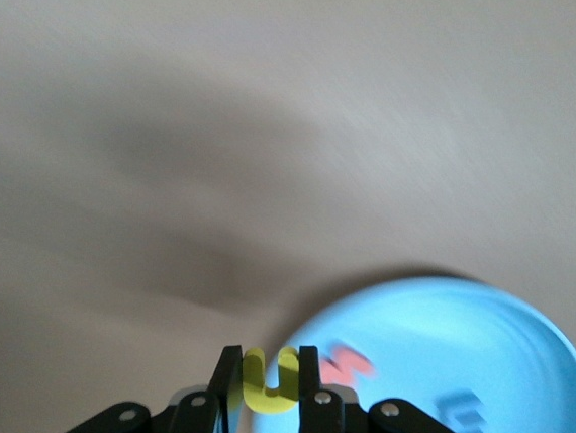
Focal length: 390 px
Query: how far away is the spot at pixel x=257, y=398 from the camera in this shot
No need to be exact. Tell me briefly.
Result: Approximately 6 inches.
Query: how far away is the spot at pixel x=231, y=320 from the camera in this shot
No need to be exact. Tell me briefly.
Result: Approximately 9 inches.
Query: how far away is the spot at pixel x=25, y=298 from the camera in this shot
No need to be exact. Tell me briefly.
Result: Approximately 9 inches.
